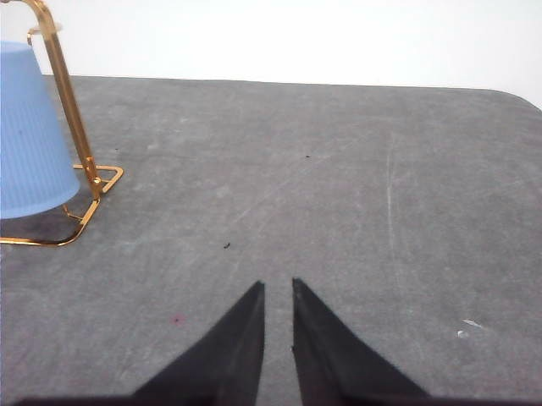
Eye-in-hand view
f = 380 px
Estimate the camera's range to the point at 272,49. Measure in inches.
26.1 inches.
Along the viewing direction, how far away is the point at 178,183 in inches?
15.5 inches.
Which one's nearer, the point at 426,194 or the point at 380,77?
The point at 426,194.
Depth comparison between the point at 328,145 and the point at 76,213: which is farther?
The point at 328,145.
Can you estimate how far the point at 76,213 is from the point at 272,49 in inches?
17.8 inches.
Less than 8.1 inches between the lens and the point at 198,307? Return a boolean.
False
